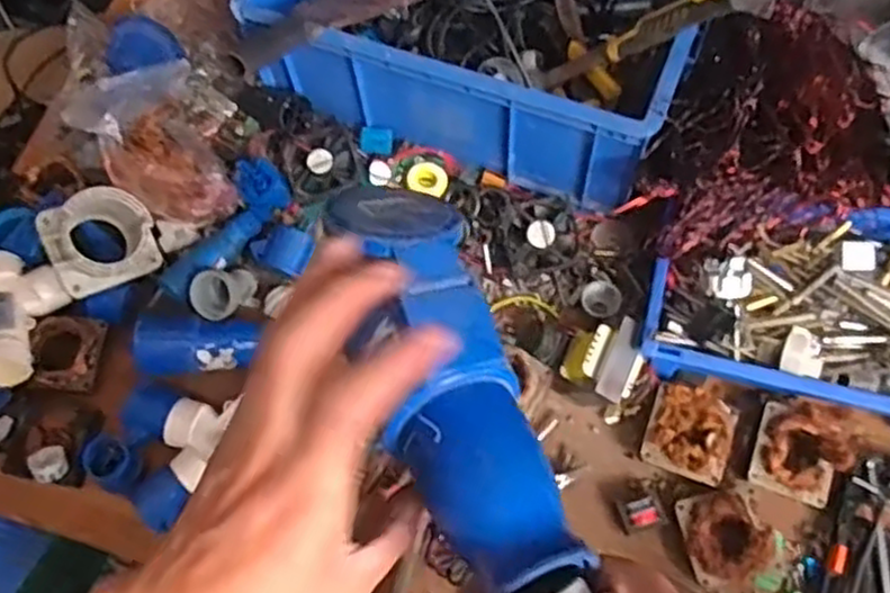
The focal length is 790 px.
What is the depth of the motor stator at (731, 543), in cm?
76.2
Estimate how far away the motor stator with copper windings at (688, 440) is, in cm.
78.2
